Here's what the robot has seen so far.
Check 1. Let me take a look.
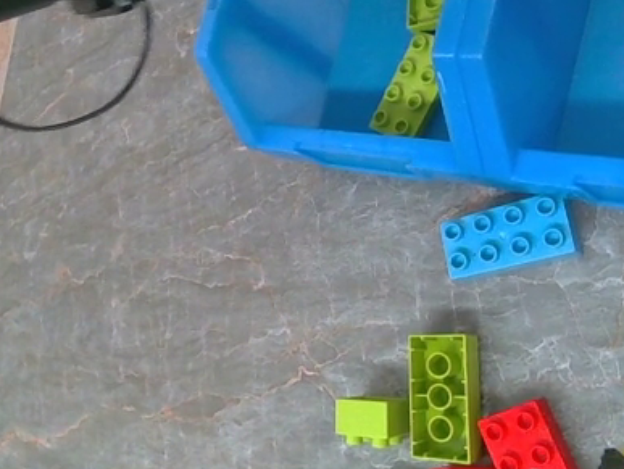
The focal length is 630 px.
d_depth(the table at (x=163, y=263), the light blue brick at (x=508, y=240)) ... 6.4 inches
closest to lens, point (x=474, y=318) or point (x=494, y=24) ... point (x=494, y=24)
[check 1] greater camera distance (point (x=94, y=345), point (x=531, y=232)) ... point (x=94, y=345)
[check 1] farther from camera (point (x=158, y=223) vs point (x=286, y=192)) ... point (x=158, y=223)
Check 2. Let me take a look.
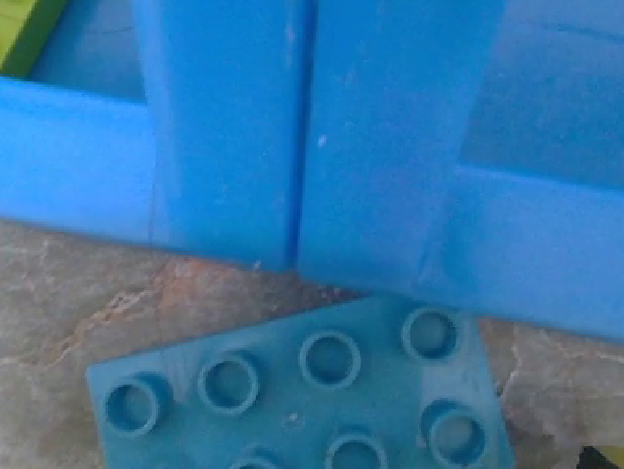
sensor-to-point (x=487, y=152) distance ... 4.6 inches
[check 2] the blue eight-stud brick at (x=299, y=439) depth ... 3.9 inches
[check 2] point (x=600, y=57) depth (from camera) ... 4.7 inches
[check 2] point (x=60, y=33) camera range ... 4.9 inches
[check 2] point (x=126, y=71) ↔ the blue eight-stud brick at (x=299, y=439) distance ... 3.1 inches
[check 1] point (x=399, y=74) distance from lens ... 14.9 inches
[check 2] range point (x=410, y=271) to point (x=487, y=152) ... 2.4 inches
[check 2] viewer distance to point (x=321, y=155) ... 2.0 inches
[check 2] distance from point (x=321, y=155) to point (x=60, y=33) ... 3.8 inches
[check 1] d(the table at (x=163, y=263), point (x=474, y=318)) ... 9.8 inches
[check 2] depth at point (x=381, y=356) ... 4.0 inches
